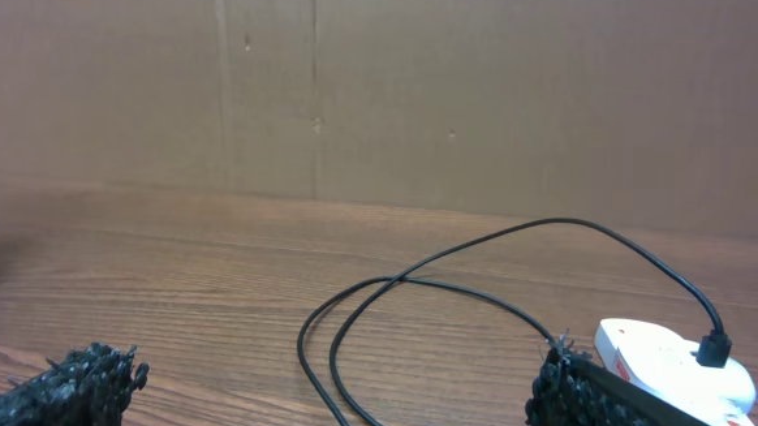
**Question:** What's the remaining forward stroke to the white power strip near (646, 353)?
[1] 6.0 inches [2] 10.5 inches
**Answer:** 1

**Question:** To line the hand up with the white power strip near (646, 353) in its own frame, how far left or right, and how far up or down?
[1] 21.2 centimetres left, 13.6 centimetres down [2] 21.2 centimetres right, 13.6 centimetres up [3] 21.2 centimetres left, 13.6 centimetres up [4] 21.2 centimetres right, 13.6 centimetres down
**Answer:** 4

